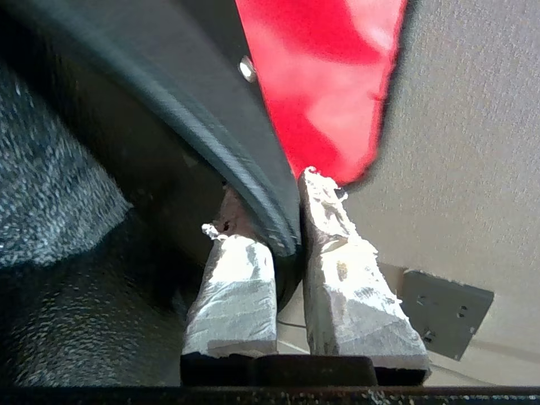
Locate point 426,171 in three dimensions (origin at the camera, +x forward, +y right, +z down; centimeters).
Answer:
(33.0, 13.9, -2.7)

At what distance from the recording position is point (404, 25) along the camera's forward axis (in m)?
0.253

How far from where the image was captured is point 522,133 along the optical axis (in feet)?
0.907

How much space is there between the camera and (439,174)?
326 millimetres

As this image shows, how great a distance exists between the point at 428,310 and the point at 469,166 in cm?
22.4

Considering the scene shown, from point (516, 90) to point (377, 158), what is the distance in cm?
11.3

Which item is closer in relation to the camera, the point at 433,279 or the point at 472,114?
the point at 472,114

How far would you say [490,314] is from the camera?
0.432 metres

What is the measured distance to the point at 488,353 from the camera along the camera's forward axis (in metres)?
0.486

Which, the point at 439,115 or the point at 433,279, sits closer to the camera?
the point at 439,115

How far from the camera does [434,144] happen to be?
1.014 feet

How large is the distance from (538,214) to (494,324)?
7.41 inches

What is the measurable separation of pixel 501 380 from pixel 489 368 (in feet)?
0.066

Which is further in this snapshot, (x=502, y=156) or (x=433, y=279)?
(x=433, y=279)

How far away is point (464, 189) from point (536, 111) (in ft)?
0.279

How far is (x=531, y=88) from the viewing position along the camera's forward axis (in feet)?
0.833

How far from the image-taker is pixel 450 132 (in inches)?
11.65

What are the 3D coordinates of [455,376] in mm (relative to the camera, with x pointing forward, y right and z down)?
(550, 276, 260)

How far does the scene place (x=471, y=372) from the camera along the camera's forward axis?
1.750 ft

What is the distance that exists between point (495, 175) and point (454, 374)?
0.377 m

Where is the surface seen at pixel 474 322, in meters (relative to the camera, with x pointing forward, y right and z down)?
(0.450, 0.248, 0.145)
